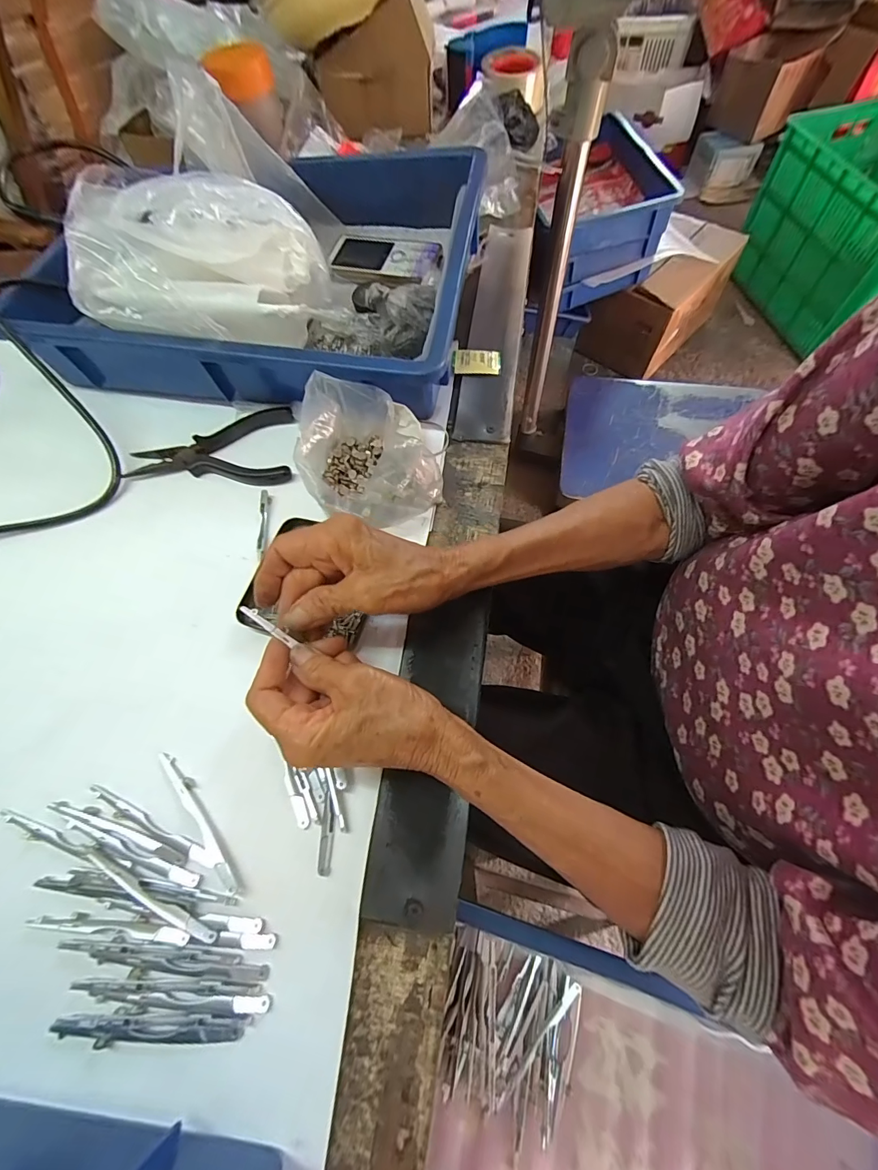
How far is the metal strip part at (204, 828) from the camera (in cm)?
27.4
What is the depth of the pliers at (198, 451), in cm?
39.6
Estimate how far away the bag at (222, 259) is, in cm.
37.0
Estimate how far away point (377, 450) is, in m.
0.33
